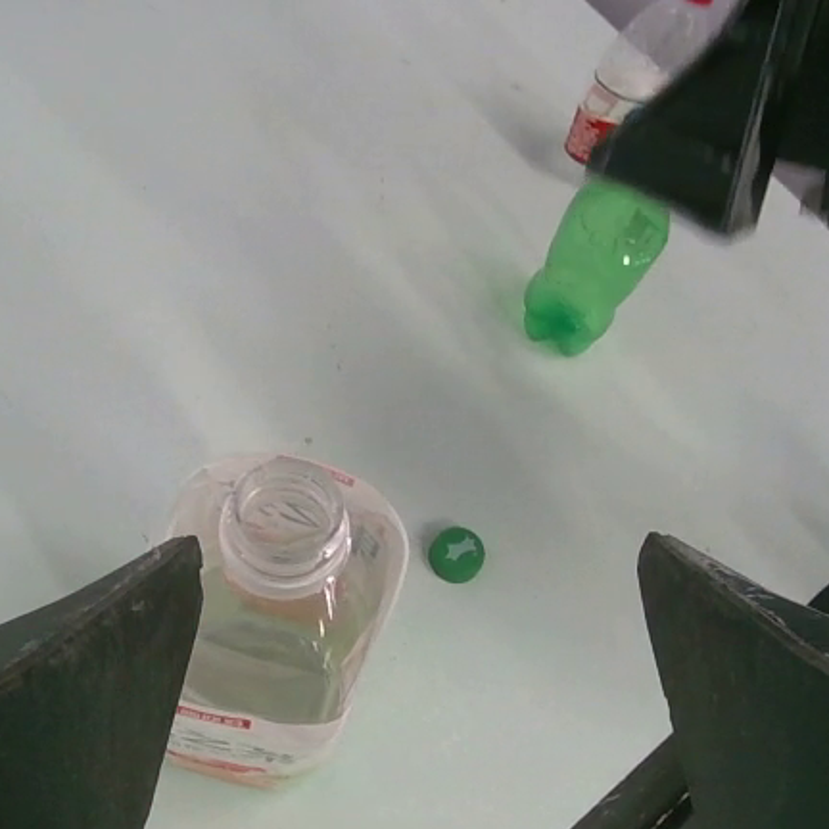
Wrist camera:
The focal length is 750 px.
If this photo were printed on thin paper and viewed through the back against a light, would the green bottle seen at [611, 235] appear to the left or right of the green cap seen at [457, 555]?
left
Working leftmost-first in the camera view, which should be grasped before the other, the green cap seen at [457, 555] or the green bottle seen at [611, 235]?
the green cap
